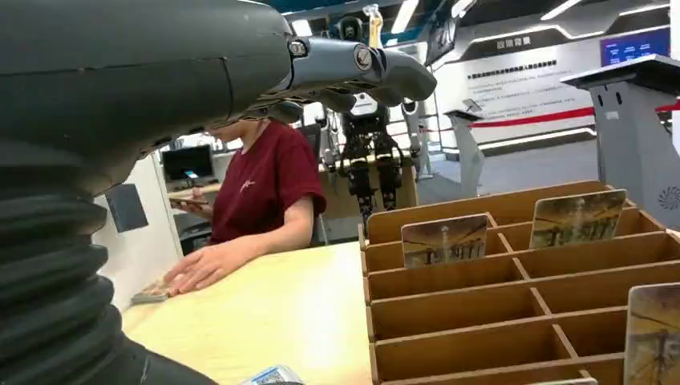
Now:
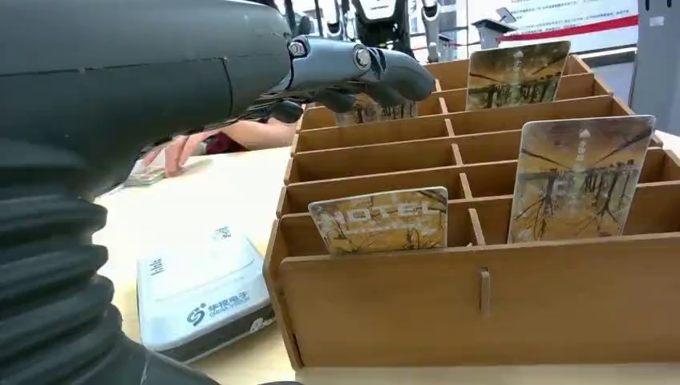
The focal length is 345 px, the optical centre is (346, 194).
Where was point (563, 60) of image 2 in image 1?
[621, 205]
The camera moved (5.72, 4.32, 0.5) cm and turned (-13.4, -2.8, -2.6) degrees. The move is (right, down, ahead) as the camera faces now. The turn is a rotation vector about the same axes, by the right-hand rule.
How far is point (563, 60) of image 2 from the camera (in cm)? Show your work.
In image 1: (621, 205)
Lens distortion: small
Without the rotation = (621, 205) rotated by (13.4, 2.8, 2.6) degrees = (656, 136)
Shift in x = 656 − 563 = 93 px
Pixels from centre = 656 − 346 = 310 px
Depth = (focal length × move right − pixels from centre × move ahead) / shift = (345 × 5.72 − 310 × 0.5) / 93 = (1973.4 − 155) / 93 = 1818.4 / 93 = 19.6 cm
